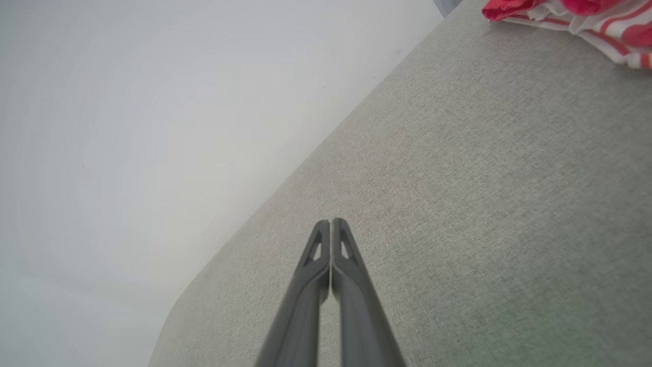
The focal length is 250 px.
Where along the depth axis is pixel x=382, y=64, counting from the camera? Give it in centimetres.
About 52.4 centimetres.
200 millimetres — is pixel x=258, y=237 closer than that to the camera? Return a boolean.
False
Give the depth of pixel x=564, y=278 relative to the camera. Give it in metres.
About 0.109 metres.
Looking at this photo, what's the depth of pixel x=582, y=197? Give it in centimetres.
About 11.7 centimetres.
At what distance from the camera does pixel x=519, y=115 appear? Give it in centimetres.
About 16.4 centimetres.
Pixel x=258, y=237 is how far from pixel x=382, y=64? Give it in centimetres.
About 42.2 centimetres.
